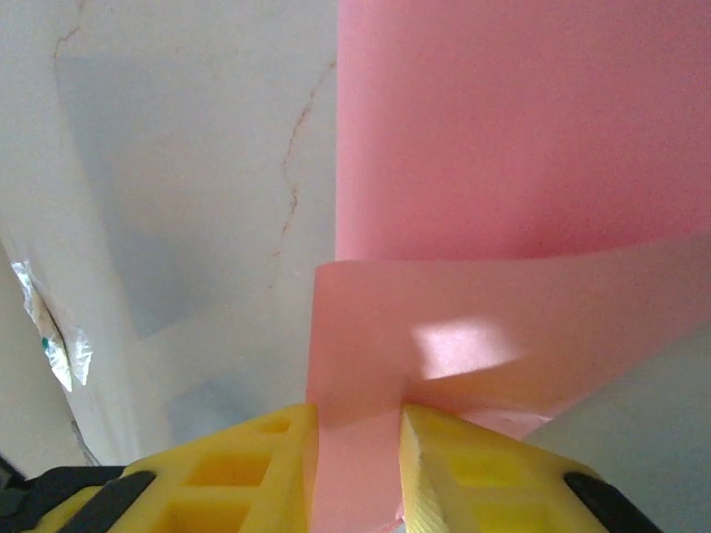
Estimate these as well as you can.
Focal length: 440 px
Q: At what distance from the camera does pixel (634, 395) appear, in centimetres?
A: 6.6 centimetres
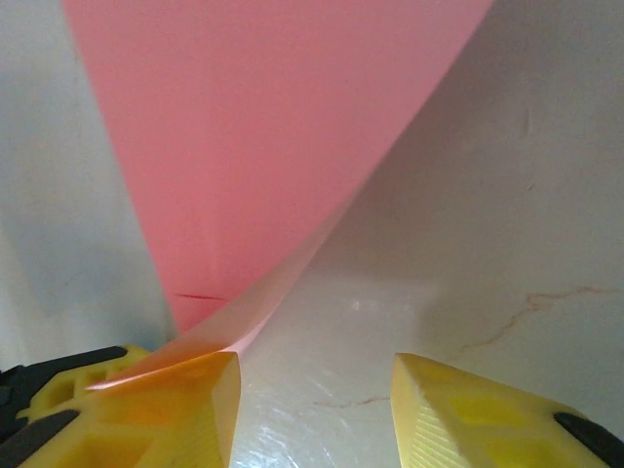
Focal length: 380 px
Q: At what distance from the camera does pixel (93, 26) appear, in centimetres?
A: 12.6 centimetres
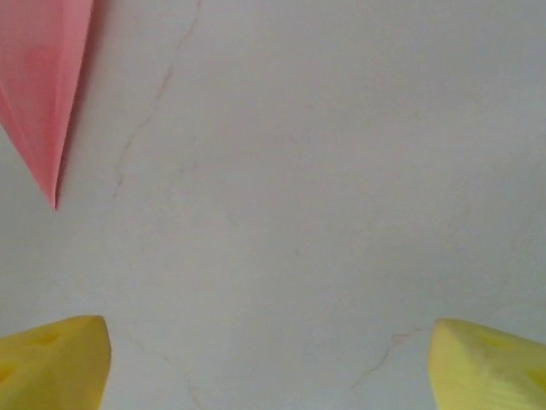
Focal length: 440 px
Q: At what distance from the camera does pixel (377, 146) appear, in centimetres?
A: 17.6 centimetres
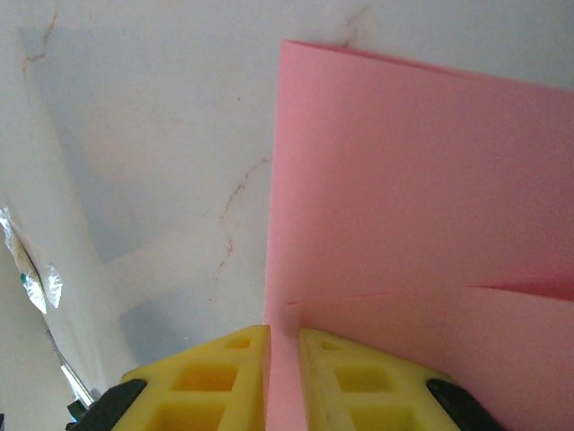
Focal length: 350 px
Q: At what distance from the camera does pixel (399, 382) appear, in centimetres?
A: 6.5 centimetres
